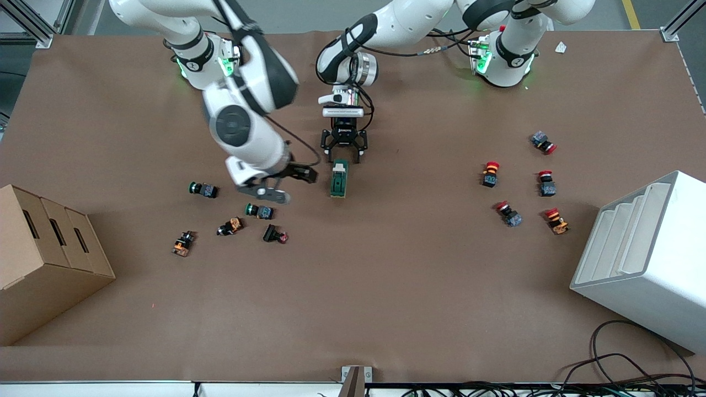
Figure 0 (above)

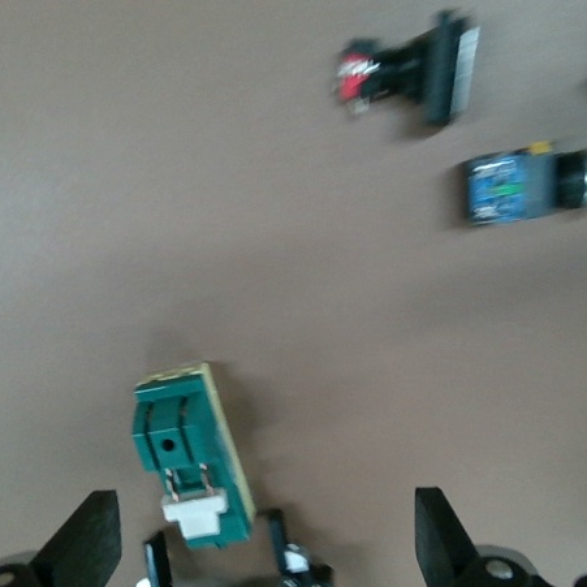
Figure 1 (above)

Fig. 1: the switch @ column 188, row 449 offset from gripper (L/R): Left by 5.5 centimeters.
